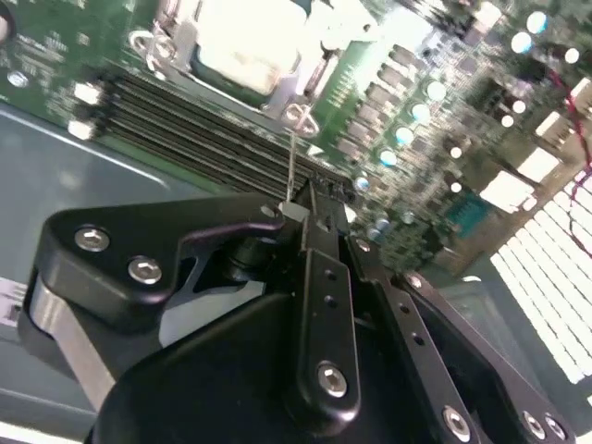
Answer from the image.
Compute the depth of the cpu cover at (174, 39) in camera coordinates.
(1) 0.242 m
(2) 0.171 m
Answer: (2)
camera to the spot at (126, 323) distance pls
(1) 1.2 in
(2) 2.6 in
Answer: (2)
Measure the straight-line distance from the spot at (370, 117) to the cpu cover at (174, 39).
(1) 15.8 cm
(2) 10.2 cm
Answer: (2)
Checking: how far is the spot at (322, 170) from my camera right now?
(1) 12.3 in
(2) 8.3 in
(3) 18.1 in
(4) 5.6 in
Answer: (2)
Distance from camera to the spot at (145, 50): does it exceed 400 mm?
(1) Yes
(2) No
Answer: (2)
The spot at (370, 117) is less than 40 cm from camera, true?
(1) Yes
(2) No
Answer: (1)
